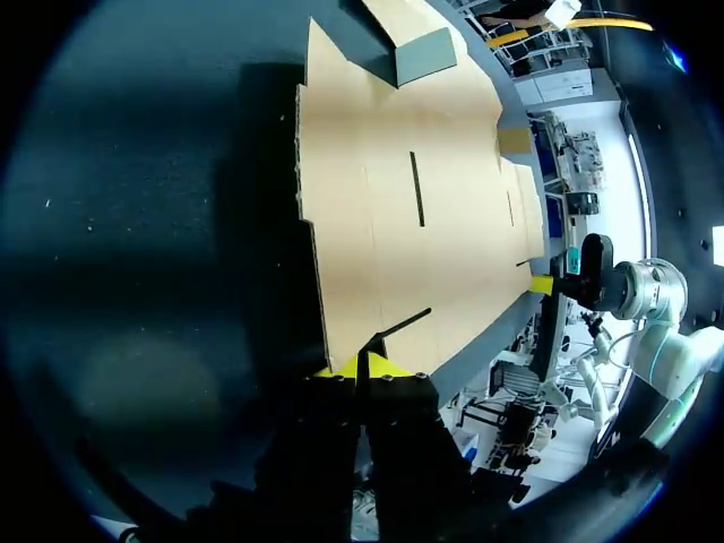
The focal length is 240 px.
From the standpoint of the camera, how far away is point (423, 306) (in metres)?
0.13

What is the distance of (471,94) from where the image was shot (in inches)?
7.69

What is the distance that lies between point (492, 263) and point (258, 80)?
212 millimetres

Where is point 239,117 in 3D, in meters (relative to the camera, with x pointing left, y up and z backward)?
(0.046, 0.055, -0.067)

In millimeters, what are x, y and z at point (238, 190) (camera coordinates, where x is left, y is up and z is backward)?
(43, 26, -71)

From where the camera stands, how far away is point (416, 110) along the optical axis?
128mm

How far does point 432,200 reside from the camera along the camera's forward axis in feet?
0.44

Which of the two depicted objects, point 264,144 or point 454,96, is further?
point 454,96

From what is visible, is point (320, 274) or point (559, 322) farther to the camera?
point (559, 322)

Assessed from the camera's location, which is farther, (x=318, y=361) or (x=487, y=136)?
(x=487, y=136)

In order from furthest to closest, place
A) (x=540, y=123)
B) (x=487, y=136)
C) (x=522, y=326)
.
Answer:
(x=540, y=123) > (x=522, y=326) > (x=487, y=136)

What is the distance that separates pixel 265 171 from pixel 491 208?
0.637 feet

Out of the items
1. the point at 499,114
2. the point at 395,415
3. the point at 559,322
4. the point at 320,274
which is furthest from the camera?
the point at 559,322

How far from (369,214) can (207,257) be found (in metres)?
0.07

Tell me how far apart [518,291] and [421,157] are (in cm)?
22.0

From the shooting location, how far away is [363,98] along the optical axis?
0.10 meters

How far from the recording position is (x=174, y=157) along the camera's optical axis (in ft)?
0.18

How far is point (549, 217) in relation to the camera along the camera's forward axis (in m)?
3.12

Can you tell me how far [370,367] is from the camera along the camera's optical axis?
0.09m

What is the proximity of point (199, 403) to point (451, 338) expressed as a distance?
147mm

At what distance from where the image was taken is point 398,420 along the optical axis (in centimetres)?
6.3

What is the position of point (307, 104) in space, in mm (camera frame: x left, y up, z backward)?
(23, 65, -79)

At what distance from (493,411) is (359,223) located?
221.2 centimetres
